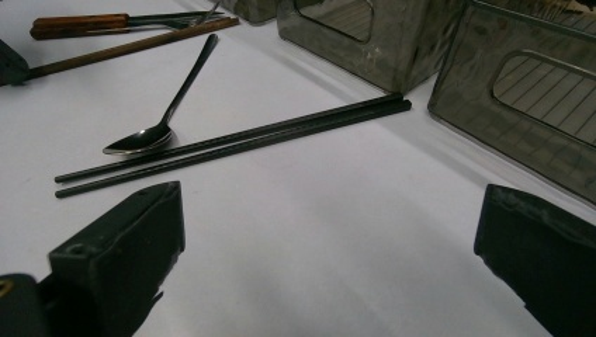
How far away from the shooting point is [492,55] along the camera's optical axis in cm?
16.3

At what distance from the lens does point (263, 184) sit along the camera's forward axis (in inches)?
7.23

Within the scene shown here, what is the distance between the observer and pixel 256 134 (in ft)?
0.691

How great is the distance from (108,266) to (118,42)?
1.108 ft

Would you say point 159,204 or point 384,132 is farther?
point 384,132

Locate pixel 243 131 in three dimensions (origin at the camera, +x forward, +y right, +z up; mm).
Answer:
(211, -37, 26)

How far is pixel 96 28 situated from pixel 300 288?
0.354 m

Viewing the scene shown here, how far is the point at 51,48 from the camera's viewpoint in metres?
0.314

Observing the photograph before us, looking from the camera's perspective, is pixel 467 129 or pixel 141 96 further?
pixel 141 96

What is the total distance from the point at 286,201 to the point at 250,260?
3.9 centimetres

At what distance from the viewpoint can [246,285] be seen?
0.474 ft

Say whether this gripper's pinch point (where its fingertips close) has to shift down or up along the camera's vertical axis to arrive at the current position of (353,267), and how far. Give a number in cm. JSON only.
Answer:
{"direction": "down", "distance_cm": 4.1}

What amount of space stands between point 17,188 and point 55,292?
0.196 metres

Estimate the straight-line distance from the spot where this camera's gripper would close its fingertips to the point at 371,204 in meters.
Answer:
0.068

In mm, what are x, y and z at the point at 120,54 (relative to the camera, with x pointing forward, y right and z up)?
(299, -175, 113)

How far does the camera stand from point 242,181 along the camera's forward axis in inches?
7.33

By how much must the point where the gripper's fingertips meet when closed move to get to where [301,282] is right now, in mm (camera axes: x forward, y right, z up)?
(32, -7, -47)

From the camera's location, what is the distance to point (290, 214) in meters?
0.169

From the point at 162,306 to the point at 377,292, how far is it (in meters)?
0.099

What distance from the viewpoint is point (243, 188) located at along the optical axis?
7.20 inches

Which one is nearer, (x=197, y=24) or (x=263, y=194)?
(x=263, y=194)

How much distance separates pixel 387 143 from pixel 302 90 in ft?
0.270

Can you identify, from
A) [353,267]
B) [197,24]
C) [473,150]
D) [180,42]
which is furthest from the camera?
[197,24]

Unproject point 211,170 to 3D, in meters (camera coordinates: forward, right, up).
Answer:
(0.194, -0.055, -0.001)

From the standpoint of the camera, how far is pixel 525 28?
0.147 meters

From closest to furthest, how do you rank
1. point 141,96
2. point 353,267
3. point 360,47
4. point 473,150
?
point 353,267
point 473,150
point 360,47
point 141,96

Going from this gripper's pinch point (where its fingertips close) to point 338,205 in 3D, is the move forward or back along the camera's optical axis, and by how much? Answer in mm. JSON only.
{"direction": "forward", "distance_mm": 59}
